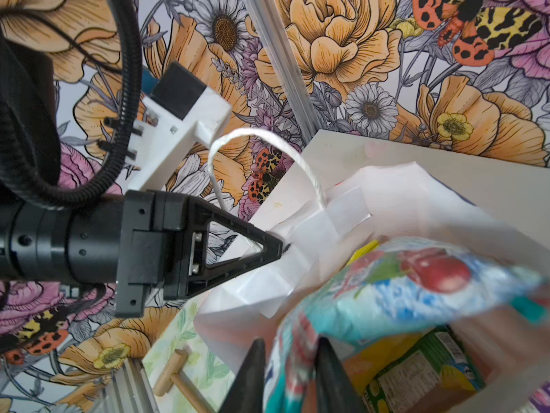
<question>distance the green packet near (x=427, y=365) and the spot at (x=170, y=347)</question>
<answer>48.8 centimeters</answer>
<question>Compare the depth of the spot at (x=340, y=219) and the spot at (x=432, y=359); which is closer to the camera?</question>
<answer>the spot at (x=340, y=219)</answer>
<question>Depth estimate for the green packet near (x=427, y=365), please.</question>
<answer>23.8 centimeters</answer>
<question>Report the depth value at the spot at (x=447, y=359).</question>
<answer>23.2 centimeters</answer>
